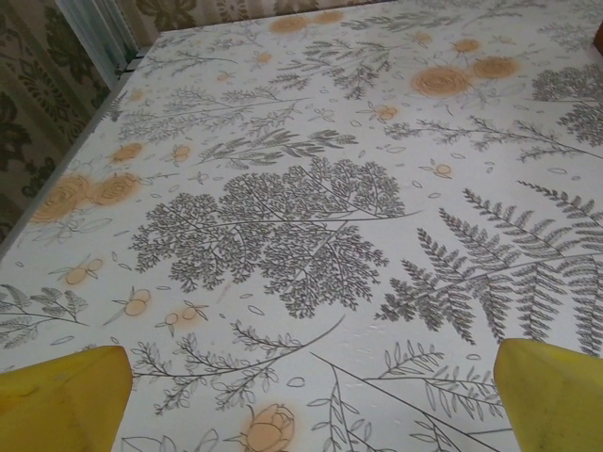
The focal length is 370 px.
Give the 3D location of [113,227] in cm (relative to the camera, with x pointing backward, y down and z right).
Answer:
(-22.5, 0.0, -11.8)

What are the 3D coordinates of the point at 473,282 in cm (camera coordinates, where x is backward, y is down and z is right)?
(-16.5, 2.5, 7.6)

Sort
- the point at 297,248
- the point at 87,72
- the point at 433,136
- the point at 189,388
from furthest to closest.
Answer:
the point at 87,72 > the point at 433,136 > the point at 297,248 > the point at 189,388

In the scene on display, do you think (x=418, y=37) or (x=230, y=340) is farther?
(x=418, y=37)

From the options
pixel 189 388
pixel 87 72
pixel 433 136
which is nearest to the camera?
pixel 189 388

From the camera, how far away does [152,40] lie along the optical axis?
1.412 feet

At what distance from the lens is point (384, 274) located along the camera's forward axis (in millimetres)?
175

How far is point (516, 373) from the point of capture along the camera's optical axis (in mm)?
85

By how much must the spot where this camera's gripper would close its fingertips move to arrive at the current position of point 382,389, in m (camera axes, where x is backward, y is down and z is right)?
(-0.050, 0.030, 0.029)

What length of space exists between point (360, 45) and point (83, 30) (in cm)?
30.3

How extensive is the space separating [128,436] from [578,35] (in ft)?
1.259

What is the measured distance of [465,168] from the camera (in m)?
0.209

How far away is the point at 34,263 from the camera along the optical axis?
0.708 feet

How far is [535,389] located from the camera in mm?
79

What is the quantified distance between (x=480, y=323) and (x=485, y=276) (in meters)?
0.024

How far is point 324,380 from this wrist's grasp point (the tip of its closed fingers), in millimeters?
62

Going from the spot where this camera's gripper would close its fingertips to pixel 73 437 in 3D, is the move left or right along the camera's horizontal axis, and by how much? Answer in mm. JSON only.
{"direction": "left", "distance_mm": 48}

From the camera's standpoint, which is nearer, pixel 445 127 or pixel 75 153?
pixel 445 127

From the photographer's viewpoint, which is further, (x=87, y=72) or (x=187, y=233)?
(x=87, y=72)

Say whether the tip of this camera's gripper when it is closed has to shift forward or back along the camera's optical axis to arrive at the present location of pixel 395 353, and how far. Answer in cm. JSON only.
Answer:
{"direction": "forward", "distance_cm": 5.8}

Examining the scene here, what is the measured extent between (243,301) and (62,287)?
107 millimetres

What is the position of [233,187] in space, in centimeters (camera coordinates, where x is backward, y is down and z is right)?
(-23.0, -2.4, -4.5)

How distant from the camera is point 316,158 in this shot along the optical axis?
0.769 feet

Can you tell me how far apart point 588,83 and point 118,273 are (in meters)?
0.316

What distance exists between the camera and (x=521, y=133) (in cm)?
22.0

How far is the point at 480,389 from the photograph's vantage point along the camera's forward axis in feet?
0.453

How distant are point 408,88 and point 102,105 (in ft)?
0.958
